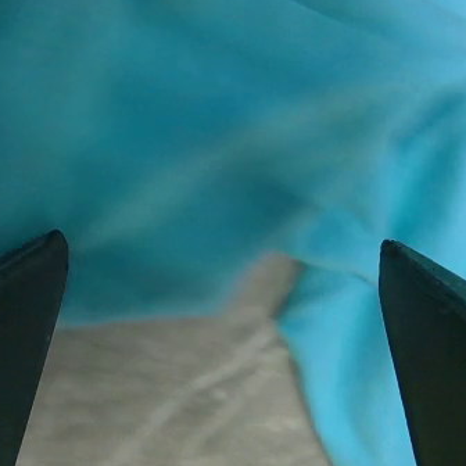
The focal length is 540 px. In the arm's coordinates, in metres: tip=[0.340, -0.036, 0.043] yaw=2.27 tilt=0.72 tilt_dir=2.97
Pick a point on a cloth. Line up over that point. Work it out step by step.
Cloth: at (193, 60)
Going straight down, the gripper lands at: (177, 212)
Gap right in the picture ≈ 0.008 m
Gap up in the picture ≈ 0.045 m
Picture right, in the arm's axes = (cos(yaw), sin(yaw)) = (cos(2.27), sin(2.27)) = (-0.644, 0.765)
Picture up, in the arm's axes = (-sin(yaw), cos(yaw)) = (-0.765, -0.644)
Move = gap right · picture right + gap up · picture up = 0.008 · (-0.644, 0.765) + 0.045 · (-0.765, -0.644) = (-0.040, -0.023) m
Target = tip + move = (0.340, -0.036) + (-0.040, -0.023) = (0.300, -0.059) m
Length of the move = √((-0.040)² + (-0.023)²) = 0.046 m
Lined up before the move (within 0.02 m)? 0.046 ≥ 0.02, so no
